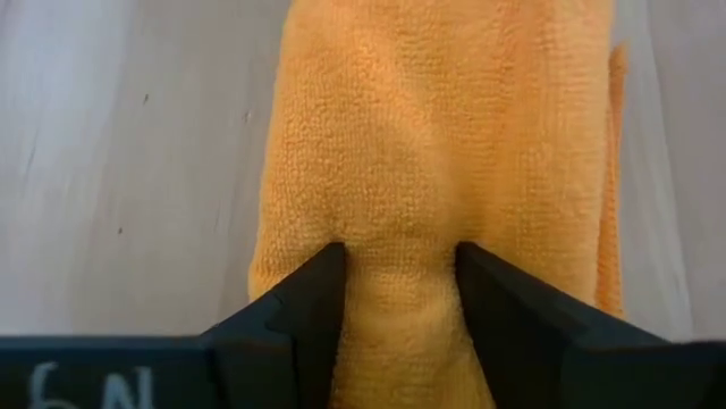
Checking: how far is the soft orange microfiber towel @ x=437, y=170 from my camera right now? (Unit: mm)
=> 101
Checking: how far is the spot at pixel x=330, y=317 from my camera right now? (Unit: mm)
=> 88
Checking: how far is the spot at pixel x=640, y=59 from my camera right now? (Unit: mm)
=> 105
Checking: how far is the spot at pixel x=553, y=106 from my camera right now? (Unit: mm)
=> 96
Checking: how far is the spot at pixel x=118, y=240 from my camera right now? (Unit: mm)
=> 103
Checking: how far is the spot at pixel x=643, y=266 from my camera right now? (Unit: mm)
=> 96
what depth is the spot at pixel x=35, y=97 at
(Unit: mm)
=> 111
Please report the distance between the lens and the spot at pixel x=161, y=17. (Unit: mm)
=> 114
